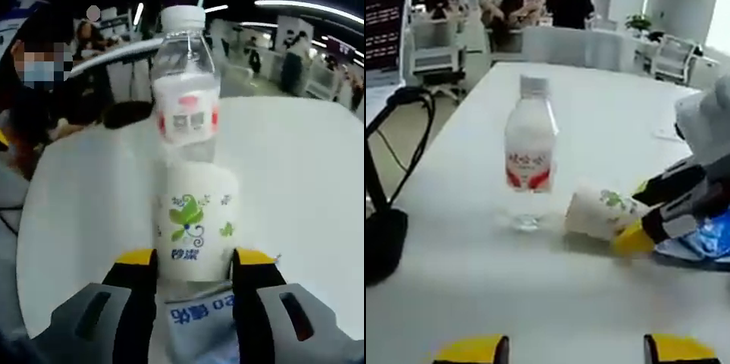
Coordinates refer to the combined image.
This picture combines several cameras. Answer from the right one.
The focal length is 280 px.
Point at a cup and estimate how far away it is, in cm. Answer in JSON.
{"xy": [600, 213], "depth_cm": 28.7}
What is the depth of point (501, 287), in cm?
26.2
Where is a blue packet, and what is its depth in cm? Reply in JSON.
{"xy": [719, 233], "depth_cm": 34.0}
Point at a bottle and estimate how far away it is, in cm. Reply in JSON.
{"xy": [530, 153], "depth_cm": 25.1}
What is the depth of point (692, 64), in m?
2.959
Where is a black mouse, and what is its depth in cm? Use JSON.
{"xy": [381, 244], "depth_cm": 25.1}
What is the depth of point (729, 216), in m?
0.361
